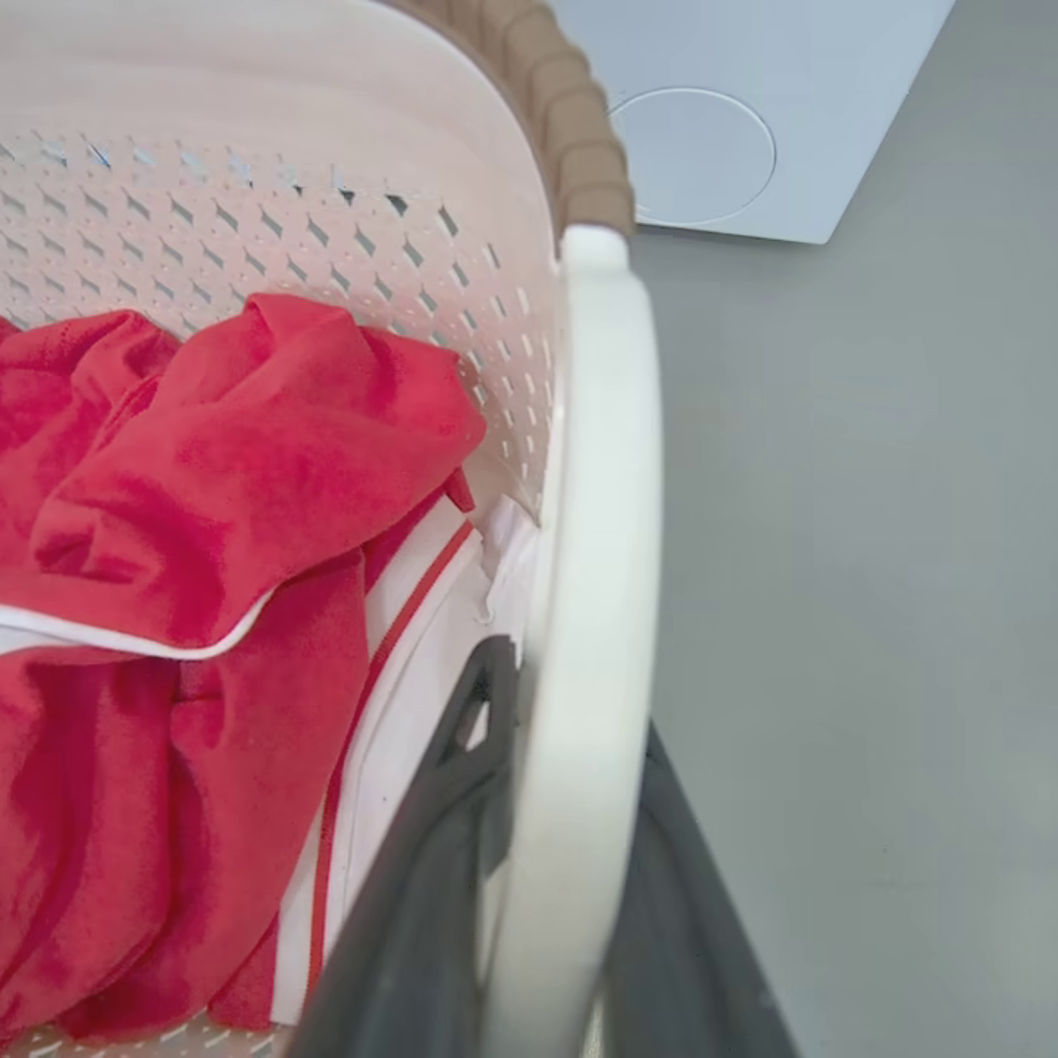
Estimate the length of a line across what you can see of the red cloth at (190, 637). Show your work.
Real size ≈ 18.0 cm
Endpoints: (183, 348), (201, 1007)
Size in the image = √((201 - 183)² + (1007 - 348)²) = 659 px
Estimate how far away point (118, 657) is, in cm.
17.7
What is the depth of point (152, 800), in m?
0.187
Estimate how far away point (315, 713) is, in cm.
19.5
